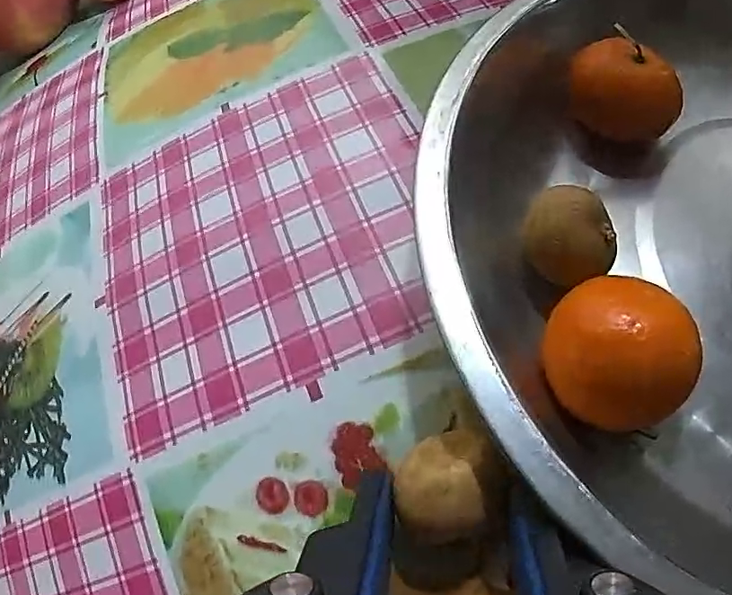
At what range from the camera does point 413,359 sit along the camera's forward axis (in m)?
0.146

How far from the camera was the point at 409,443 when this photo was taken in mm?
136

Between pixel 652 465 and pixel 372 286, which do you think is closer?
pixel 652 465

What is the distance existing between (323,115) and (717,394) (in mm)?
163

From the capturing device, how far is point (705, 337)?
129 millimetres

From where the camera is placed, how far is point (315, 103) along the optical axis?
0.204 metres

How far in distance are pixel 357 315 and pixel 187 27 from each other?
8.07 inches

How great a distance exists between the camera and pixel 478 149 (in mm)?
143

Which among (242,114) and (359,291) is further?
(242,114)

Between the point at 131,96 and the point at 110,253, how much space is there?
9.4cm

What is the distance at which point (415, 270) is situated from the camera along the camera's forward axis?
15.9 cm

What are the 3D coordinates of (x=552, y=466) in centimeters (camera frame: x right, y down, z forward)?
(3.4, 3.1, 9.4)

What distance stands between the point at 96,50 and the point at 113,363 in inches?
8.54

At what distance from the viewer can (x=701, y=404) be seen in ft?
0.396

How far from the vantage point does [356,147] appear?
0.187 meters

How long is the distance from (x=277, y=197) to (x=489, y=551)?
0.129 meters

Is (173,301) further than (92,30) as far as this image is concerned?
No

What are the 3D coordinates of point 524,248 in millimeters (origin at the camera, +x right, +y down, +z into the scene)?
(41, -13, 139)

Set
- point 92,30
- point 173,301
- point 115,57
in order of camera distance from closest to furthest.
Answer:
point 173,301
point 115,57
point 92,30

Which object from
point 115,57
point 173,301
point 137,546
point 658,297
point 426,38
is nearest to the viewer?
point 658,297

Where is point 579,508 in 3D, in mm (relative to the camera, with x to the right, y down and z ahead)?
(38, 38, 89)

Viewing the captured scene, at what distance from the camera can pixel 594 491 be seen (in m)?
0.092

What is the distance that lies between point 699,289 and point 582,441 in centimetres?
6.4
